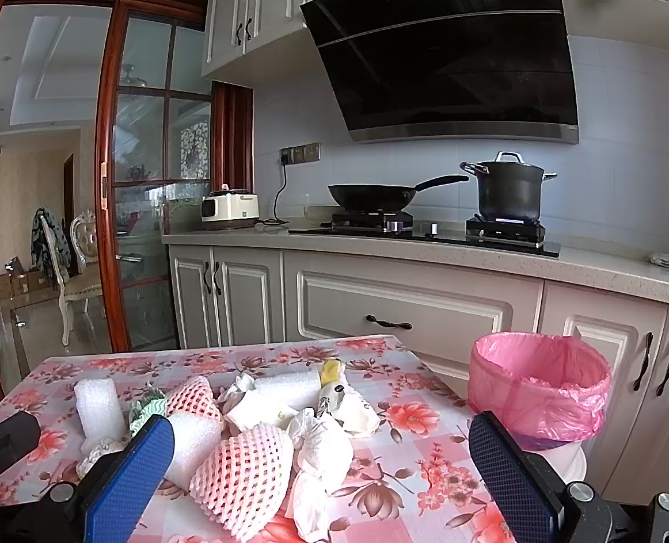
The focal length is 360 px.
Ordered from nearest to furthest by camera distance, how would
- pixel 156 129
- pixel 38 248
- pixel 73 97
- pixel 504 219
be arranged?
1. pixel 504 219
2. pixel 156 129
3. pixel 38 248
4. pixel 73 97

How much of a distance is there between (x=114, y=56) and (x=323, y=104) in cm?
108.2

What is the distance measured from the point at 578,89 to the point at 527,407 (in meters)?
1.175

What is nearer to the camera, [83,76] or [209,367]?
[209,367]

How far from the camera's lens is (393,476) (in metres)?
0.333

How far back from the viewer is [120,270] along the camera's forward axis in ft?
4.970

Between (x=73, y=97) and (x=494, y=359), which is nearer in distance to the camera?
(x=494, y=359)

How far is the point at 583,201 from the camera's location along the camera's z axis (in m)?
0.997

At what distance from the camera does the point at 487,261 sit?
694mm

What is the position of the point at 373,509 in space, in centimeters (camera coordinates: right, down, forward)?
(4.1, 22.7, 28.6)

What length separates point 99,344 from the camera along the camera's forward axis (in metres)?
2.368

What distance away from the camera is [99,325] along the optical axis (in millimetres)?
2927

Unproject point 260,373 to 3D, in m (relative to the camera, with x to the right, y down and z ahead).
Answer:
(-0.127, 0.174, 0.584)

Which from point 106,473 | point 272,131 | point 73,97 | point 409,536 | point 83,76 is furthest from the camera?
point 73,97

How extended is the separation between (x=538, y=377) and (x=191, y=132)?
192.3 cm

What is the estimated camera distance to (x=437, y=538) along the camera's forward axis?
24.4cm

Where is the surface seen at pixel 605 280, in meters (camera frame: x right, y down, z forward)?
(0.524, -0.003, 0.540)

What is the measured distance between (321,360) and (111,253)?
4.225 feet

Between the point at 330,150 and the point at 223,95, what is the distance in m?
0.782

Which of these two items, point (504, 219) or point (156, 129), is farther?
point (156, 129)

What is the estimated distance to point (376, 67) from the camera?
3.770ft

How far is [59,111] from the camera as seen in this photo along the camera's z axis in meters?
3.362

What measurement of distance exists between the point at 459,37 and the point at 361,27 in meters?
0.350
